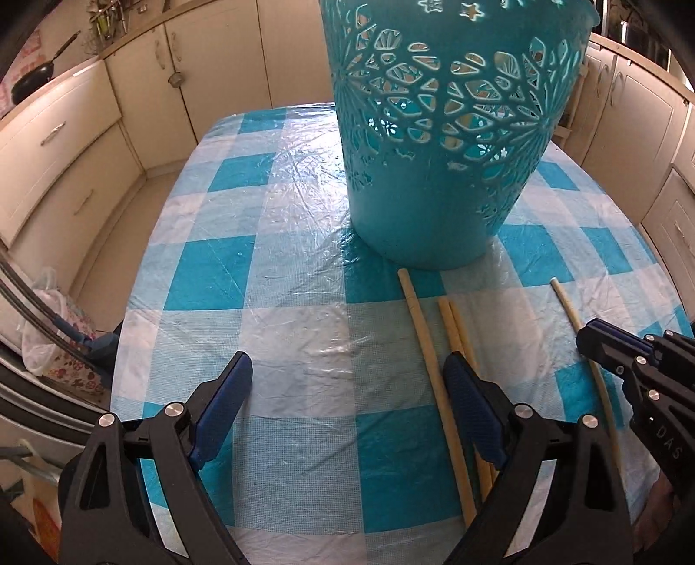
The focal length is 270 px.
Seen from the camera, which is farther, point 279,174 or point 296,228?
point 279,174

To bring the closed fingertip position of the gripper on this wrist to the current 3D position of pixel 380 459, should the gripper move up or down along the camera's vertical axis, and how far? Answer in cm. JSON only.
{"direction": "down", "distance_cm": 3.9}

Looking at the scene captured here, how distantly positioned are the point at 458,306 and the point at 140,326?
18.7 cm

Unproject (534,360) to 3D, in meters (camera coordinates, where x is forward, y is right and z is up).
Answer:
(0.112, 0.101, -0.042)

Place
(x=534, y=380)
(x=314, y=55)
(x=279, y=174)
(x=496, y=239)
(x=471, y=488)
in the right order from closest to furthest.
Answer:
(x=471, y=488), (x=534, y=380), (x=496, y=239), (x=279, y=174), (x=314, y=55)

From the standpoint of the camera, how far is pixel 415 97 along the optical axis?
6.9cm

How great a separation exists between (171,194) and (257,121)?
144mm

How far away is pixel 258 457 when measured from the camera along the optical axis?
93 millimetres

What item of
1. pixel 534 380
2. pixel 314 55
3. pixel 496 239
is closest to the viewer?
pixel 534 380

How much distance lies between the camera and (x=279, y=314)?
13.4 cm

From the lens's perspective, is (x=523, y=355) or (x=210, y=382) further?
(x=523, y=355)

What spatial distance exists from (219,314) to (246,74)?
3.291ft

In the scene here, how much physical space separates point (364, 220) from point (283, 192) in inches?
3.13

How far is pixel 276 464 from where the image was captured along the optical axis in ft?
0.299

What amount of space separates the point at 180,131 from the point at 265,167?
1.055m

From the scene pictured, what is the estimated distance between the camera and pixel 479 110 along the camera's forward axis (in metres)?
0.064

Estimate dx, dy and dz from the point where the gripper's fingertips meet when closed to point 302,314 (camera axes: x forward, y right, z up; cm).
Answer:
(0.3, -2.1, 1.9)

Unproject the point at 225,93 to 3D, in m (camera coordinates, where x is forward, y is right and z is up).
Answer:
(0.752, -0.458, 0.720)

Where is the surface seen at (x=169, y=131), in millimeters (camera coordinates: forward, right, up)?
(837, -765, 654)

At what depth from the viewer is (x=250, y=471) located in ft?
0.290

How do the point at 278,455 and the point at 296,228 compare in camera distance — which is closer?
the point at 278,455

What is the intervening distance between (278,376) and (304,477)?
4.8 cm

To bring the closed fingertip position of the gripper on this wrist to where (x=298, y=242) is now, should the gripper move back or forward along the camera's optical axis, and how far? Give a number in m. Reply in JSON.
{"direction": "forward", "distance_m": 0.031}

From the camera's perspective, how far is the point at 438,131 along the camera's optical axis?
3.00 inches

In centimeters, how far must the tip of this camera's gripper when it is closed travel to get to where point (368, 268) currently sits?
4.9

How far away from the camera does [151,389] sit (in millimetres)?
106

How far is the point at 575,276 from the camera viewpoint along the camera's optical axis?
0.464ft
